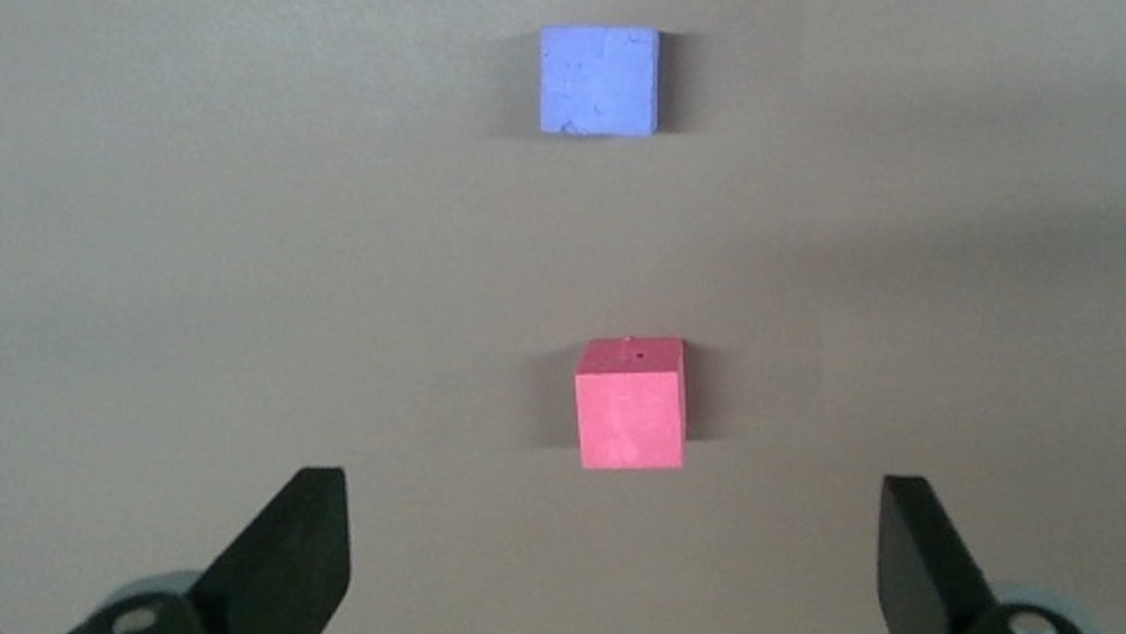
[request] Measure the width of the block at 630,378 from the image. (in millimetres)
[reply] 62 millimetres.
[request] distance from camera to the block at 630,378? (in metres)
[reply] 0.519 metres.
